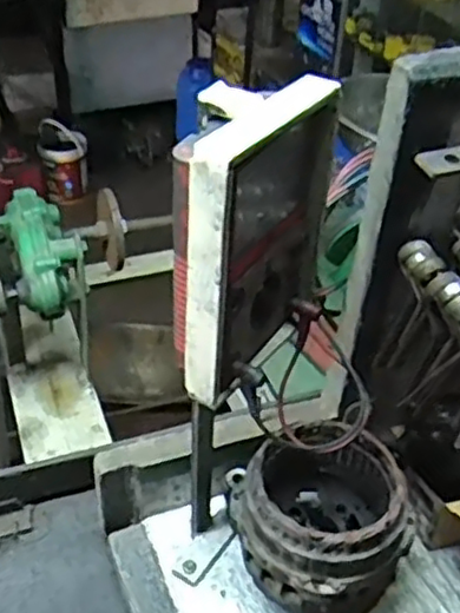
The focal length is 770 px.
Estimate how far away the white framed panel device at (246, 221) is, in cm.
47.6
